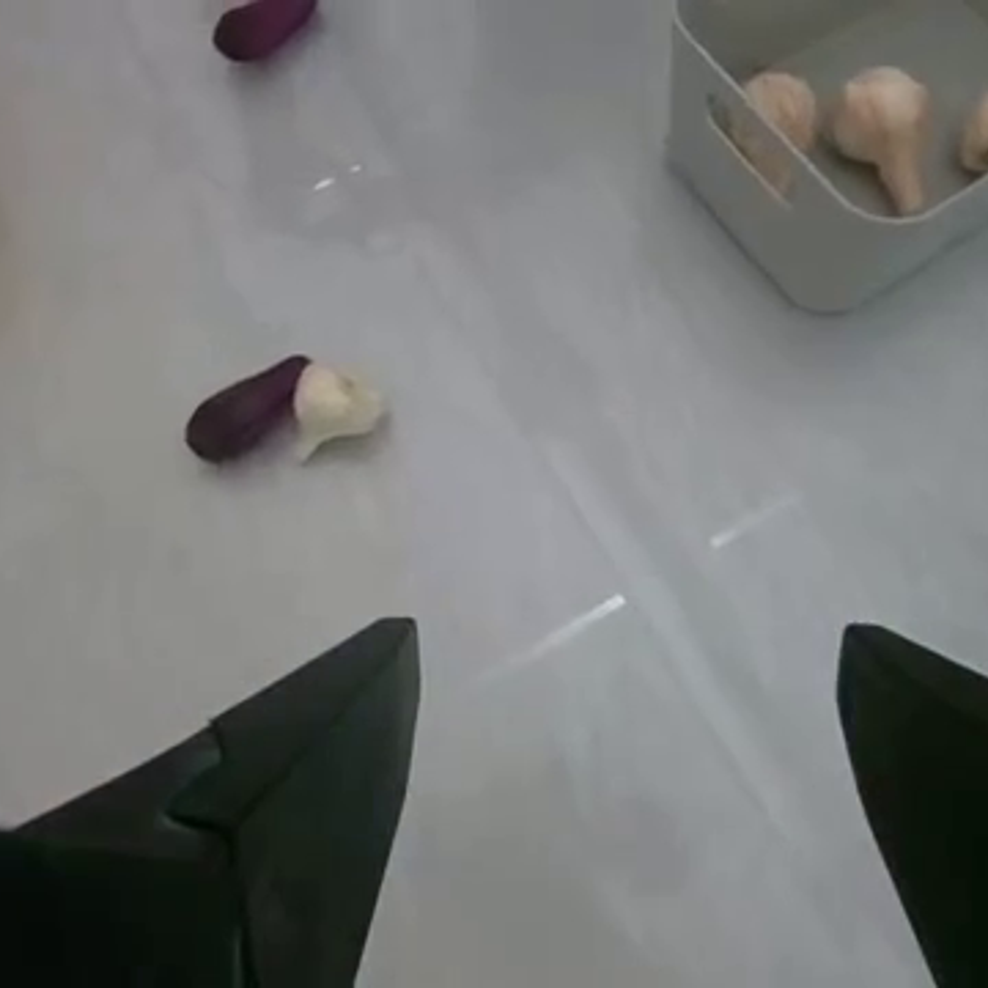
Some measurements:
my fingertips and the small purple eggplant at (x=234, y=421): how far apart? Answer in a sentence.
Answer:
The Euclidean distance from the gripper fingertips to the small purple eggplant at (x=234, y=421) is 28.2 centimetres.
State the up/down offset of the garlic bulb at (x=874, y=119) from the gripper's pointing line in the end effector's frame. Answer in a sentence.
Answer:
The vertical component of the garlic bulb at (x=874, y=119)'s offset from the gripper axis, in the wrist image, is 7.5 centimetres up.
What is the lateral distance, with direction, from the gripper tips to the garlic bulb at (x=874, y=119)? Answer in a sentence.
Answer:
Centering the tool tip on the garlic bulb at (x=874, y=119) calls for a sideways translation of 12.7 centimetres to the right.
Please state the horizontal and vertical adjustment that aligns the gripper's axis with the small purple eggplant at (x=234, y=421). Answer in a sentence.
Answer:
The in-plane displacement from the gripper axis to the small purple eggplant at (x=234, y=421) amounts to 13.6 centimetres to the left and 3.9 centimetres down.
